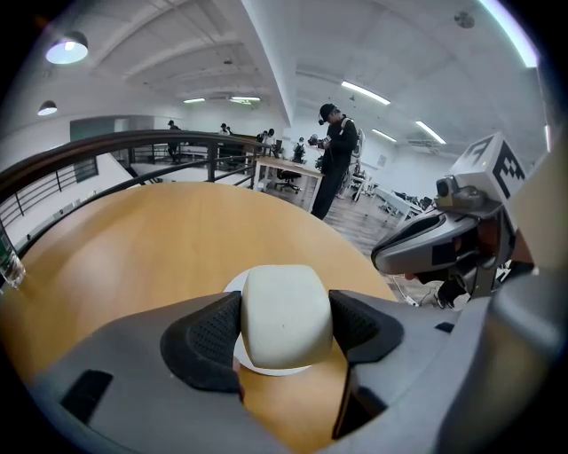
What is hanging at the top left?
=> It is a dome-shaped ceiling lamp that is lit.
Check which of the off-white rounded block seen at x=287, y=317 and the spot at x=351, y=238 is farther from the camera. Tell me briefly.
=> I think the spot at x=351, y=238.
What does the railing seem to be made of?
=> Dark metal, perhaps with a wooden handrail
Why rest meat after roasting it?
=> So it keeps its juices
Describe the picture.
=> A gripper holds a pale rounded block over a white disc on a wooden table, with a person in dark clothes standing in a bright, open office behind.
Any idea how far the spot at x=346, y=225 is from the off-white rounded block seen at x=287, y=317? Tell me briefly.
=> I get 2.74 meters.
